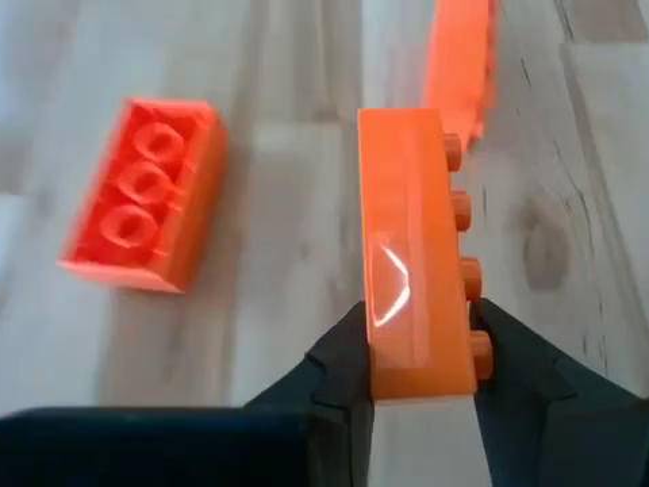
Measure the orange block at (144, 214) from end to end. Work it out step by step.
Physical size ≈ 6.7 cm
Edge pixels: (120, 286), (183, 102)
Apparent size = √((183 - 120)² + (286 - 102)²) = 194 px
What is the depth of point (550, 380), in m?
0.068
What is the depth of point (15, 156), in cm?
17.5
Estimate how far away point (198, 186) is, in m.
0.150
